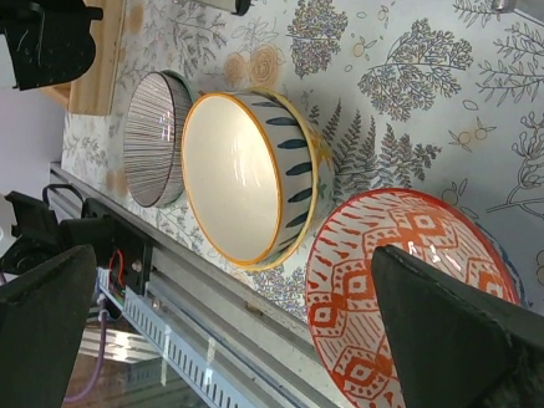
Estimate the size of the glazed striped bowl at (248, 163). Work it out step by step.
True span ≈ 10.7 cm
Edges: (244, 92), (251, 265)
Span in pixels = sqrt((251 - 244)^2 + (265 - 92)^2) = 173 px
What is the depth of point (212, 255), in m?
0.459
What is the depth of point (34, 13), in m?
0.354
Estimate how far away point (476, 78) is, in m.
0.258
